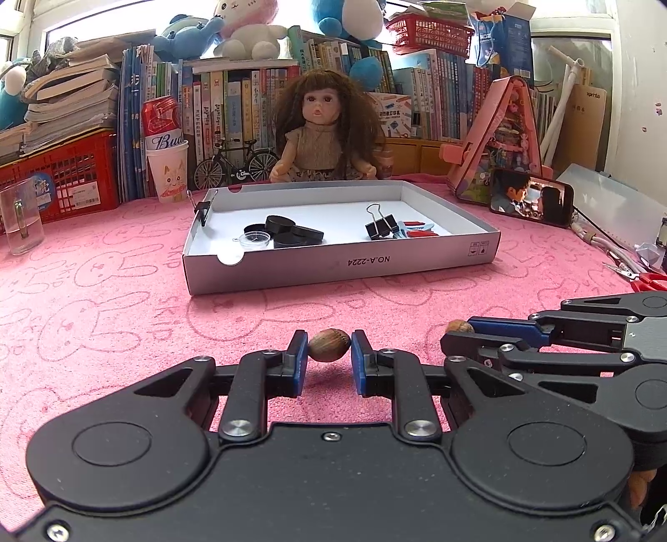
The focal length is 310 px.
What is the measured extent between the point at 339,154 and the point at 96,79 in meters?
0.48

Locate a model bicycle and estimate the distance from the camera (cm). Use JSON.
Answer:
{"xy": [238, 163], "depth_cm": 56.7}

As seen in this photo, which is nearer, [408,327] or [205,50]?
[408,327]

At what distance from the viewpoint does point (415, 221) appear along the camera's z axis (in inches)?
16.18

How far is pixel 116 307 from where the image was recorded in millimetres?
211

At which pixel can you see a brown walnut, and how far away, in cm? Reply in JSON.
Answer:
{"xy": [329, 346], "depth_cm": 15.4}

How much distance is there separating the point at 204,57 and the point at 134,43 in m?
0.17

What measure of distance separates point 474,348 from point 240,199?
37.1 centimetres

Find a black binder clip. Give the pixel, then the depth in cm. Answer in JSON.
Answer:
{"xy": [380, 227], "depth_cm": 34.5}

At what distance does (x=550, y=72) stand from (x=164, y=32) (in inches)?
43.65

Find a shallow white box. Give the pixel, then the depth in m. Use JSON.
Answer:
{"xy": [334, 265], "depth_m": 0.252}

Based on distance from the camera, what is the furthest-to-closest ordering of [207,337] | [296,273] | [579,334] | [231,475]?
1. [296,273]
2. [207,337]
3. [579,334]
4. [231,475]

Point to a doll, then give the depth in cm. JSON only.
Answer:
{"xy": [321, 129], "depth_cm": 50.3}

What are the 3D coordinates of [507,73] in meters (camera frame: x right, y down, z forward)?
(0.478, -0.515, 0.630)

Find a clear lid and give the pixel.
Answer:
(255,239)

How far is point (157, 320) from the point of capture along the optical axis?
0.20m

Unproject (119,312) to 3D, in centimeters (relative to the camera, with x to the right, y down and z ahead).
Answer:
(-17.0, 4.0, 20.6)

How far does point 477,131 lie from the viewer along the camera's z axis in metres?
0.50

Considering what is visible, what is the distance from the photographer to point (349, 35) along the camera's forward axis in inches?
22.29

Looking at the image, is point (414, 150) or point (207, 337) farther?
point (414, 150)

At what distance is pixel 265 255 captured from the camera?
232 millimetres

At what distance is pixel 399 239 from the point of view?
0.26 metres

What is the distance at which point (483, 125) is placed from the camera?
47.2 cm
